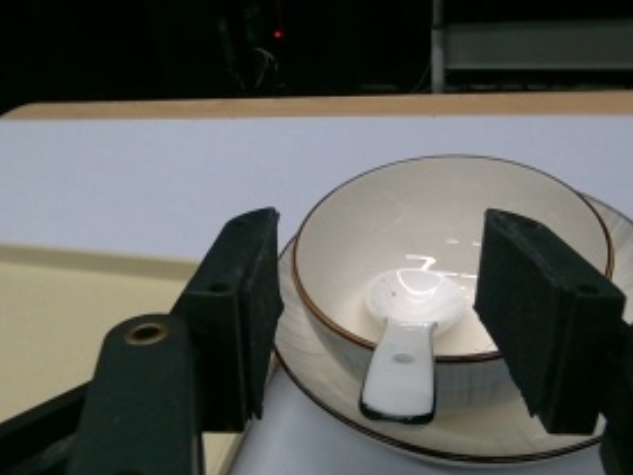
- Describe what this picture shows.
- A dark two-fingered gripper is held open over a white spoon in a brown-rimmed bowl on a matching plate, with a cream tray to the left on a pale tabletop.
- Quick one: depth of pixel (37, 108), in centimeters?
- around 68.2 centimetres
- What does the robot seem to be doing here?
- The gripper seems to be reaching for or letting go of the tableware in front of it.
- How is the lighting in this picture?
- Lit tabletop, very dark background
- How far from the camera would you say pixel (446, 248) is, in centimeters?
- around 23.0 centimetres
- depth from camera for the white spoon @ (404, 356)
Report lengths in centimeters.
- around 13.3 centimetres
